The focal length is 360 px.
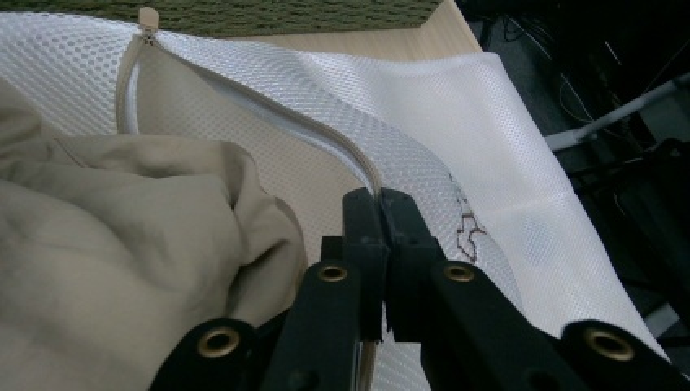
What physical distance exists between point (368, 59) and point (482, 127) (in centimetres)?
14.0

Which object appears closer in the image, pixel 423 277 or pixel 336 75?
pixel 423 277

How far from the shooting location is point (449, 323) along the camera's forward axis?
6.1 cm

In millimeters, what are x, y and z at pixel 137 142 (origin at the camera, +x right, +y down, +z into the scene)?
(-81, -21, 138)

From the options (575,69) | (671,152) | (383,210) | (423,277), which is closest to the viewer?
(423,277)

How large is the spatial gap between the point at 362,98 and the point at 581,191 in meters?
0.812

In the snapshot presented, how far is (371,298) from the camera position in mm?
80

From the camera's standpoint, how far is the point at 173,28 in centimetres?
27.2

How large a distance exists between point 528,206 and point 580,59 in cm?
179.0

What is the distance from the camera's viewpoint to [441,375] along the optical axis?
67mm

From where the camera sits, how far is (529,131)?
0.402 m

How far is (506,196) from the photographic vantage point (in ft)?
1.144

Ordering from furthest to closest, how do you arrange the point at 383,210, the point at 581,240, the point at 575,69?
1. the point at 575,69
2. the point at 581,240
3. the point at 383,210

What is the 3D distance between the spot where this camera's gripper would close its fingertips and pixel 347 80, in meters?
0.242

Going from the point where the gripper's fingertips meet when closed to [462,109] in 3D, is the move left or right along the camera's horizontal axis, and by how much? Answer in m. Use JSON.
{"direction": "right", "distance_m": 0.116}

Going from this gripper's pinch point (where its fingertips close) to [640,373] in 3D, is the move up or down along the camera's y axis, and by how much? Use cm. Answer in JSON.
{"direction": "down", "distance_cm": 1.9}

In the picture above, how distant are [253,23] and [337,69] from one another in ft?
0.269

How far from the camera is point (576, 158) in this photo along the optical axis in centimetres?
145.1

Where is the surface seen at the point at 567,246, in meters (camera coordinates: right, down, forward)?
(0.226, 0.052, 0.357)

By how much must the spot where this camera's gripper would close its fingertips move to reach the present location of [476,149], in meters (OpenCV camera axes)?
(0.124, -0.053, 0.246)

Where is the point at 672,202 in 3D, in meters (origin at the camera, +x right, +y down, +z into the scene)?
(0.769, 0.018, 0.823)

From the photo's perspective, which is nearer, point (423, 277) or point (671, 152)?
point (423, 277)

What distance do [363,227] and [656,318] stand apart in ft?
5.458

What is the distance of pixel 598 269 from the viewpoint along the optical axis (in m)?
0.364

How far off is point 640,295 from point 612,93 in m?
0.925

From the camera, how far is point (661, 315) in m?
1.265

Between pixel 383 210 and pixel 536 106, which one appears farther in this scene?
pixel 536 106
